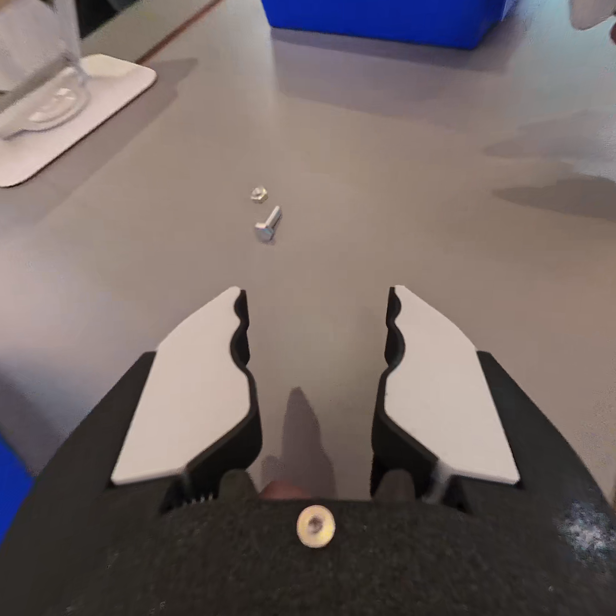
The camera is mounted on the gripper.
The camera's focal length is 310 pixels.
Which sits in front relative to the camera, point (5,377) or point (186,408)?

point (186,408)

If I'm looking through this camera, how far away is point (340,140) in mm? Digits only.

282

i need the depth for point (69,75)
I need it in mm. Digits only.

432

Estimate depth: point (498,318). I need it in mm. Digits only.

182

Range to point (253,455) in mm? Digits only.

76

Does point (346,193) lie beyond 400 mm of the camera? Yes or no?

No

I'd like to know the distance between point (186,408) and point (69,75). I need it in mm. Digits only.

569

